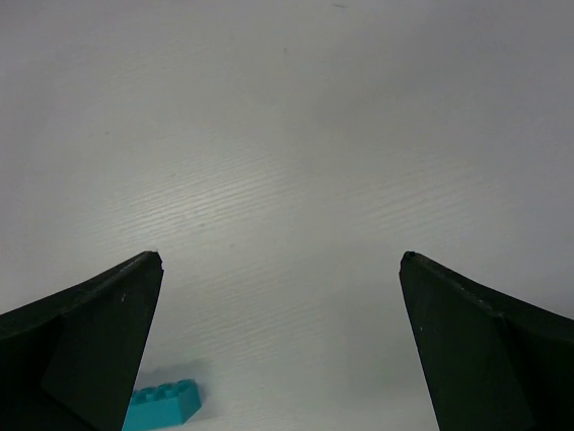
What distance separates the point at 375,44 from the camera? Round it. About 12 inches.
What distance separates the point at 88,154 from the camera? Round it. About 13 inches.
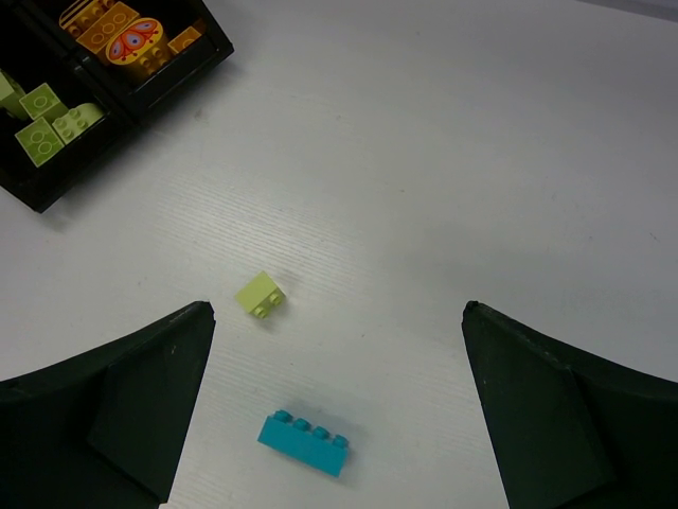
What distance separates the point at 661,249 from the camera? Round it. About 14 inches.
What distance separates the point at 514,367 from the camera? Round it. About 4 inches.
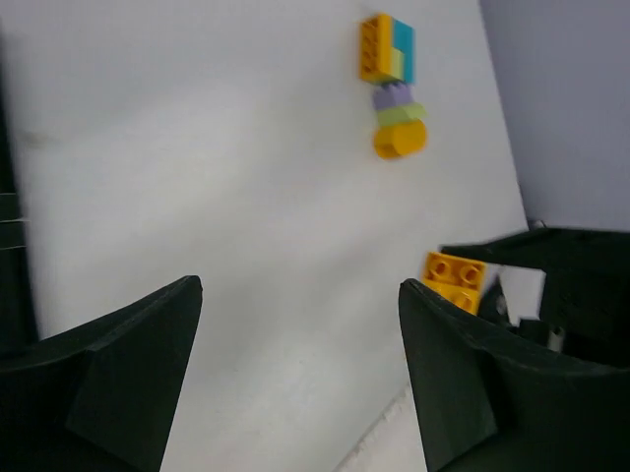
What distance separates the point at 346,448 from the camera? Round it. About 18 inches.
What distance separates the point at 113,187 from the camera? Round it. About 11 inches.
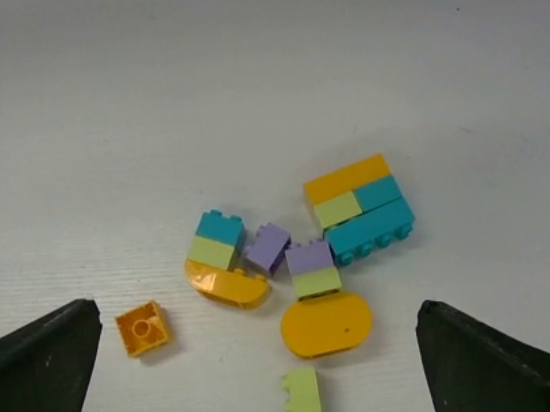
What distance separates the point at 538,261 from the camera? Round it. About 16 inches.
What distance separates the point at 418,70 from the camera? Round it. About 18 inches.
